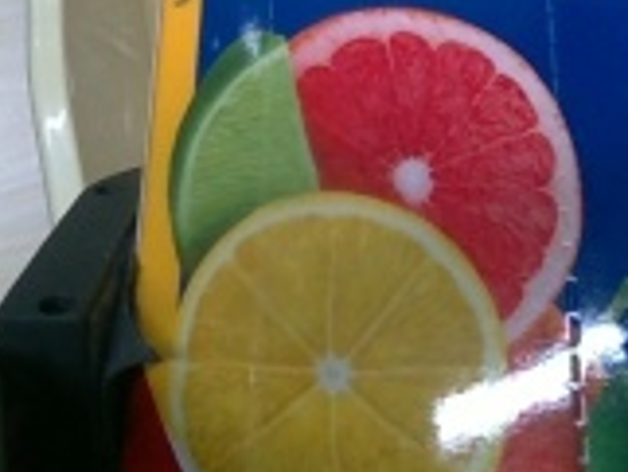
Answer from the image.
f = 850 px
Depth of point (575, 48) from the viewer? Give it in mm. Answer: ~87 millimeters
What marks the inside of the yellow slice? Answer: Pale lines radiate from its white center, dividing it into segments.
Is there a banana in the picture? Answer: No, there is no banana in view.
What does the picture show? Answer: It shows a close-up of a glossy, colorful printed surface with citrus slices on it, next to a black object at the left.
What's the camera depth reading for point (259, 177)? Give it in mm. Answer: ~82 millimeters
Looking at this photo, would you say point (118, 115) is nearer to the camera than point (473, 56)? Answer: no
